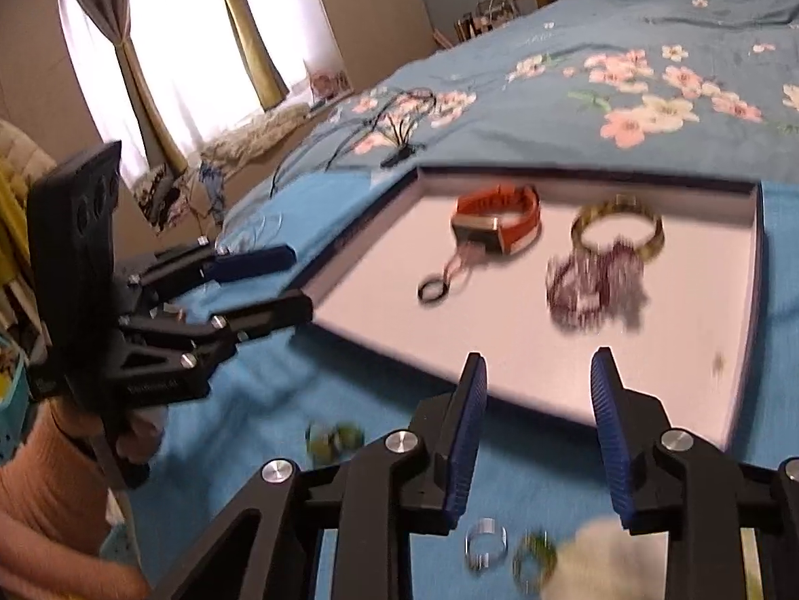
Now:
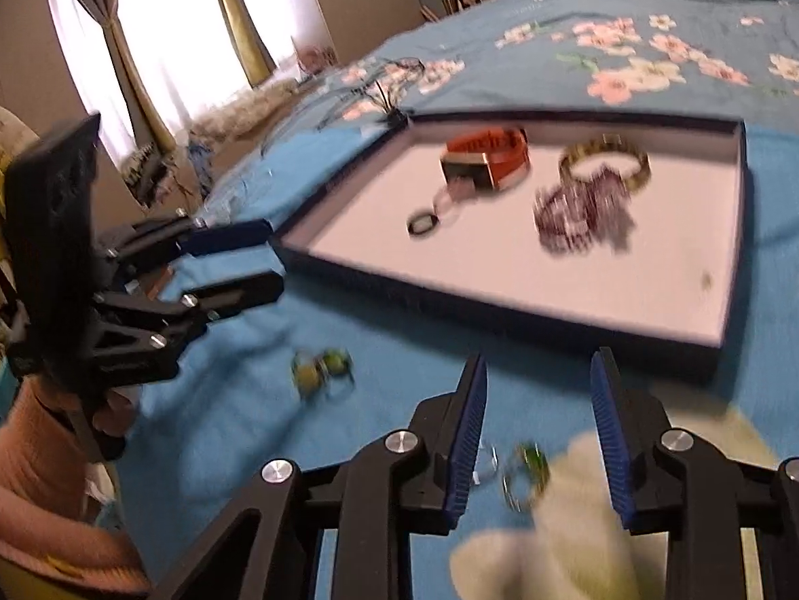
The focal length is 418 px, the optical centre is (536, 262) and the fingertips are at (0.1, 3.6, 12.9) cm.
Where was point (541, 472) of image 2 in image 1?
[549, 558]
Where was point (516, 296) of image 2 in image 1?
[526, 377]
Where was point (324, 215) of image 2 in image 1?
[332, 275]
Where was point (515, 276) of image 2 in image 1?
[526, 353]
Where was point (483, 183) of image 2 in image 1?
[494, 247]
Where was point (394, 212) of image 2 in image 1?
[403, 274]
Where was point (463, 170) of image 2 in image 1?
[473, 233]
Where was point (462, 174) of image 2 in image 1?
[473, 238]
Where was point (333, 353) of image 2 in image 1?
[346, 428]
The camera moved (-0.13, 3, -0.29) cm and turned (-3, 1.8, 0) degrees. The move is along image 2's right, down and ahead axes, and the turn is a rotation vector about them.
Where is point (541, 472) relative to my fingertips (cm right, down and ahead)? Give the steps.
Match in image 1: (549, 558)
Lens distortion: too large to triangulate
Depth by eye ~ 14.4 cm
Right of the camera ~ 0.2 cm
Down from the camera ~ 7.9 cm
Offset = (right, down, depth) - fingertips = (0.2, 7.9, 14.4) - (0.1, 3.6, 12.9) = (0.1, 4.3, 1.5) cm
If I closed now, would that point be between the fingertips? no
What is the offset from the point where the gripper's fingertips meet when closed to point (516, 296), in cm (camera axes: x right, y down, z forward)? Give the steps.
Match in image 1: (526, 377)
Lens distortion: small
With the camera's turn undone = (526, 377) rotated by (3, -1.8, 0) degrees = (513, 354)
Parallax in y = 354 - 296 = 58 px
Pixels from centre = 354 - 262 = 92 px
Depth = (focal length * move down - pixels from centre * move ahead) / parallax = (418 * 3 - 92 * (-0.29)) / 58 = (1254 - (-26.68)) / 58 = 1280.68 / 58 = 22.1 cm
Right of the camera = (x - centre x) * depth / focal length = (516 - 536) * 22.1 / 418 = -1.1 cm
Down from the camera = (y - centre y) * depth / focal length = (296 - 262) * 22.1 / 418 = 1.8 cm
Offset = (right, down, depth) - fingertips = (-1.1, 1.8, 22.1) - (0.1, 3.6, 12.9) = (-1.2, -1.8, 9.2) cm
If I closed now, would that point be between the fingertips? no
